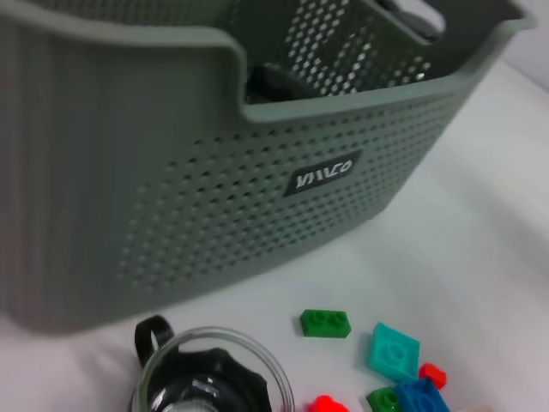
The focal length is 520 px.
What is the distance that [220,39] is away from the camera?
184mm

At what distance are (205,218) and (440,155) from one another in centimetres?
39.2

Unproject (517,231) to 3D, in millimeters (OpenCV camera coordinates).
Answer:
(246, 22, 523)

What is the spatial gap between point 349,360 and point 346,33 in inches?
11.28

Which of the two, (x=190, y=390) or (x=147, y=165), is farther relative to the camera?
(x=190, y=390)

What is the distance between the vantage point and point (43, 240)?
0.223 m

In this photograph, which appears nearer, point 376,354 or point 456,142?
point 376,354

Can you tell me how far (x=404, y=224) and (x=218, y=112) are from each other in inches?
11.77

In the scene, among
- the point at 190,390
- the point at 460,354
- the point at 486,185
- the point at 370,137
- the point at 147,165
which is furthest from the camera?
the point at 486,185

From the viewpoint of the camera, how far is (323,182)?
1.044 feet

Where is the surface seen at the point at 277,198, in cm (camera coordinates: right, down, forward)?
(0.5, -0.6, 29.5)

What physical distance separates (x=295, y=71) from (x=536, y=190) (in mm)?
312

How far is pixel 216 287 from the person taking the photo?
0.328m

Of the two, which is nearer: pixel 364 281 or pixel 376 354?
pixel 376 354

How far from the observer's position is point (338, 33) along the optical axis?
476 millimetres

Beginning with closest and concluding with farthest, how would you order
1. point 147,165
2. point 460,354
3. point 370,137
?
point 147,165 → point 370,137 → point 460,354

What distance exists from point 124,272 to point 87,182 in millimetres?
68

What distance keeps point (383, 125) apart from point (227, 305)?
150mm

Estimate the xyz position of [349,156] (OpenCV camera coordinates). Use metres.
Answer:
(0.049, -0.032, 0.316)

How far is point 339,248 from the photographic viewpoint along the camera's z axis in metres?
0.416

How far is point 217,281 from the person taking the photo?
323 millimetres

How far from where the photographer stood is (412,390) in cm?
33.1

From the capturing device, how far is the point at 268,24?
512mm
